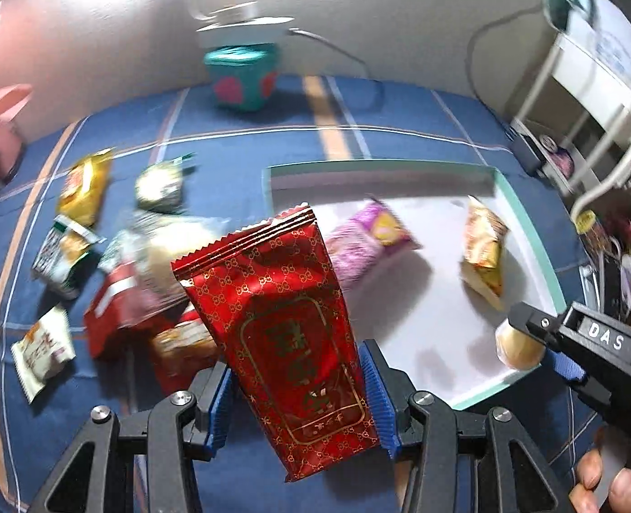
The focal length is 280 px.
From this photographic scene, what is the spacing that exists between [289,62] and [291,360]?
45.8 centimetres

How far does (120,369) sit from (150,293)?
8.6 cm

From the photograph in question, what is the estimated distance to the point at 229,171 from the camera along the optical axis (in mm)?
277

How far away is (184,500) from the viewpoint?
0.037 meters

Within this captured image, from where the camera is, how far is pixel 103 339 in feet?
0.508

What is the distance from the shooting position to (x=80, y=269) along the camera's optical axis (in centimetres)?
20.1

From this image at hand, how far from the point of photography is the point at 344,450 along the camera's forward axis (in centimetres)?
10.0

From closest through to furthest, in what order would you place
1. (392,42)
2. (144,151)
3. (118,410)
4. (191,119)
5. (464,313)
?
(118,410) < (464,313) < (144,151) < (191,119) < (392,42)

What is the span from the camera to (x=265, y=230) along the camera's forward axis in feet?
0.350

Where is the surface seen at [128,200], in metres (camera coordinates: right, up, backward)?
(-0.201, 0.064, -0.249)

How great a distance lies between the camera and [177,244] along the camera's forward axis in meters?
0.167

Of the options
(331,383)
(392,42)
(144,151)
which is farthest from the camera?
(392,42)

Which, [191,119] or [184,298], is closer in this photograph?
[184,298]

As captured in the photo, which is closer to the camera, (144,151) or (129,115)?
(144,151)

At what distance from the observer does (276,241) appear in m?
0.106

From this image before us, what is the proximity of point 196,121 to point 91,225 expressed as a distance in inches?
7.48

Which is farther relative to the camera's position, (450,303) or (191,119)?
(191,119)

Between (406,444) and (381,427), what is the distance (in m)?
0.017

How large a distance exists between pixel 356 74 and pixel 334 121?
0.170m

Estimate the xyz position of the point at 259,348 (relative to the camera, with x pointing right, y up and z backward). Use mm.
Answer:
(-21, -34, -100)

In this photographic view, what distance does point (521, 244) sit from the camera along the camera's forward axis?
0.910 feet

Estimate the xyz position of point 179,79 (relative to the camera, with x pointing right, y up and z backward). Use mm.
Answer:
(-217, 297, -352)

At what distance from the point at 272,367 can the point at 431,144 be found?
36.4cm
